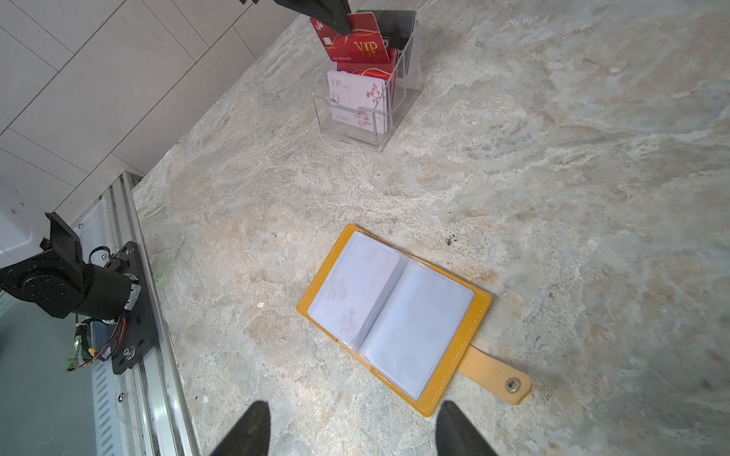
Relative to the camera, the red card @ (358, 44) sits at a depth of 14 inches.
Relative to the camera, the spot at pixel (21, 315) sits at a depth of 20 inches.
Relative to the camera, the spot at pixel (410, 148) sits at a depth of 14 inches.
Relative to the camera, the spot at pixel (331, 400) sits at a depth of 10 inches.
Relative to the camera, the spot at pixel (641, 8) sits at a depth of 13 inches.
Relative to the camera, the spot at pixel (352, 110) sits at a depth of 15 inches.
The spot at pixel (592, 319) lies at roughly 9 inches from the camera.
